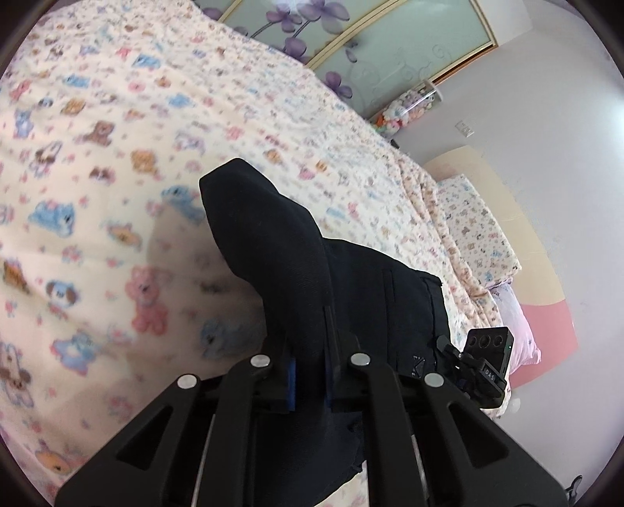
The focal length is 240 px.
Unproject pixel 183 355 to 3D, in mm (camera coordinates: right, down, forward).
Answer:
(-90, 70, 141)

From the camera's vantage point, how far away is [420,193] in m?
1.075

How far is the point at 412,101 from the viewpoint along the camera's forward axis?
159.9 centimetres

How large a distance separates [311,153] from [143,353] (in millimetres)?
425

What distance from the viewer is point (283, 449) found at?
0.088m

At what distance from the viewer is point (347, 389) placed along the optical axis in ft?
0.231

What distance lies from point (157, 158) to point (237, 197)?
0.468ft

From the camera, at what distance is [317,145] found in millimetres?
502

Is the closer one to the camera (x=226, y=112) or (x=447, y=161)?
(x=226, y=112)

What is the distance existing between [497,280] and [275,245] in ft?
3.775

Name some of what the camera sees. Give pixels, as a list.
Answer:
- teddy-bear-print bedspread (97, 156)

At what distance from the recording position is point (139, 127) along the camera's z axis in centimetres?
18.6

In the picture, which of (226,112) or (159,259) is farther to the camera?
(226,112)

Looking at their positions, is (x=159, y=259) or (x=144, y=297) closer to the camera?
(x=144, y=297)

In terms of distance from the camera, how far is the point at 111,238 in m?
0.135

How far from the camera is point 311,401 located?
105 millimetres

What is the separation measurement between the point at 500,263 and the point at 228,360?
119.8 centimetres

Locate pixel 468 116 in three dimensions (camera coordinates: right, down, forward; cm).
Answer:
(125.9, -111.6, 137.1)
